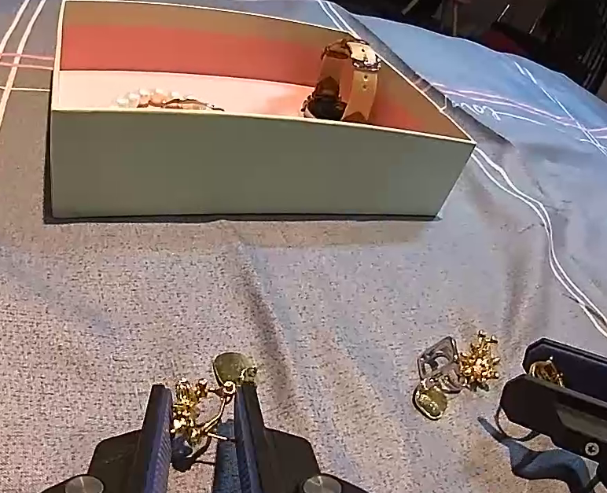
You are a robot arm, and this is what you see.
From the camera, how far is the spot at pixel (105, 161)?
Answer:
6.4 inches
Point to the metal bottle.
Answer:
metal bottle not visible
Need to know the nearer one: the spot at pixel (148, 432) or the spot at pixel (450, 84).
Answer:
the spot at pixel (148, 432)
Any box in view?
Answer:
yep
